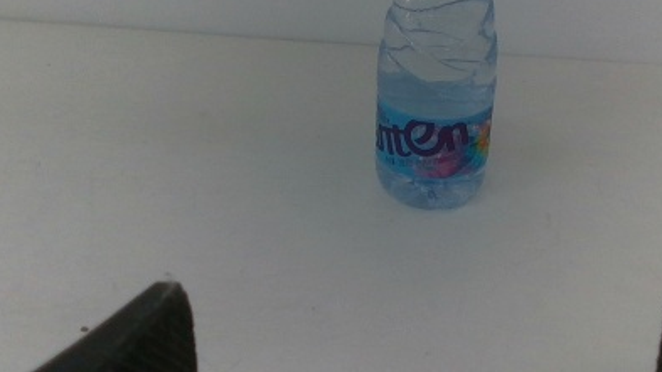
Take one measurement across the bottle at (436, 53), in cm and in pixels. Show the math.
Real size ≈ 6.2 cm
Endpoints: (380, 52), (496, 55)
Size in pixels = √((496 - 380)² + (55 - 52)²) = 116 px
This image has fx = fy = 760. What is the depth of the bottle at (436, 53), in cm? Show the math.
Depth = focal length · real size / size in pixels = 760 · 6.2 / 116 = 40.6 cm
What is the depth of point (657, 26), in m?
0.612
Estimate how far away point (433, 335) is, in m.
0.352
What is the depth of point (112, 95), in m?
0.543
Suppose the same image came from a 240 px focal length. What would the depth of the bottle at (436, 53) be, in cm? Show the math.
Depth = focal length · real size / size in pixels = 240 · 6.2 / 116 = 12.8 cm
